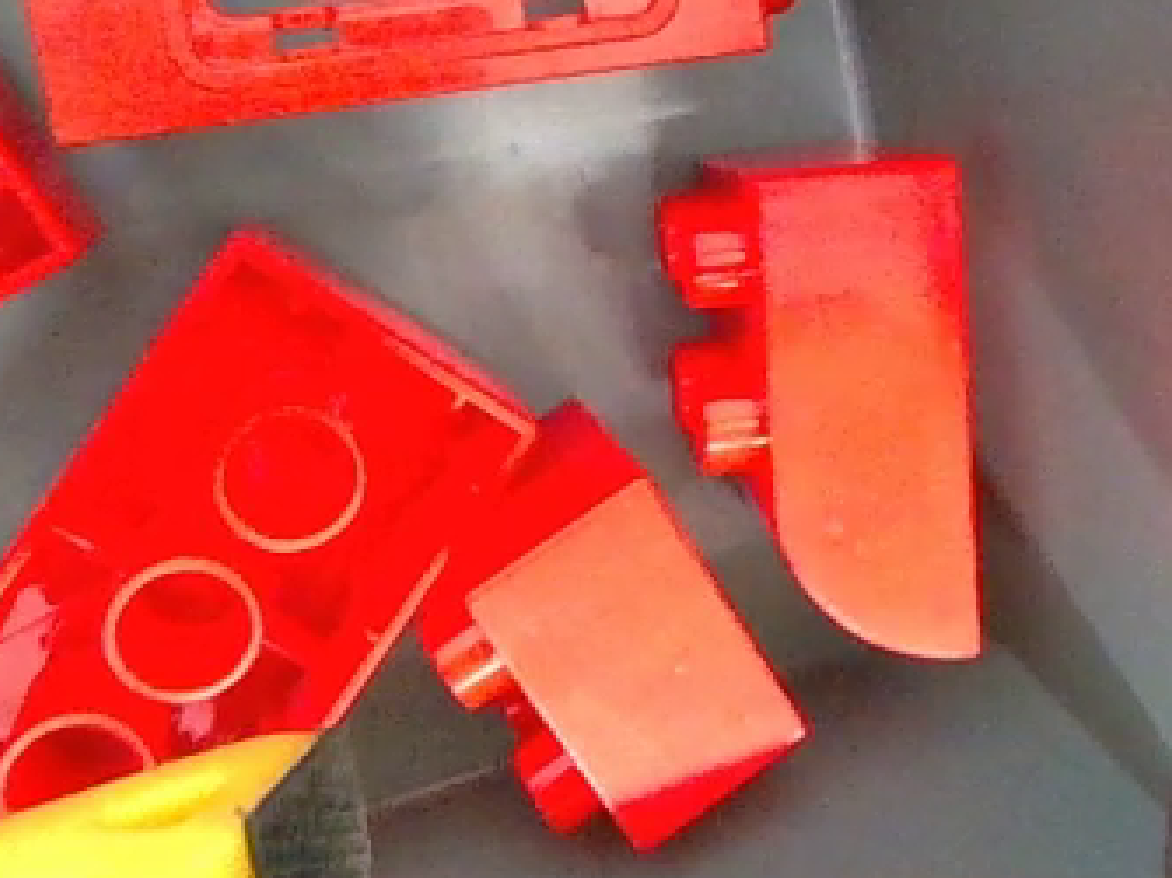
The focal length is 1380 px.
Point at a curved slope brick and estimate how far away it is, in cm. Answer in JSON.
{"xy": [848, 390], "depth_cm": 12.9}
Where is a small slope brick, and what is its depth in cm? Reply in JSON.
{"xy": [627, 666], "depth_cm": 12.3}
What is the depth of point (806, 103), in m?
0.153
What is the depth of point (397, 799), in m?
0.149
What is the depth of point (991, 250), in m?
0.131
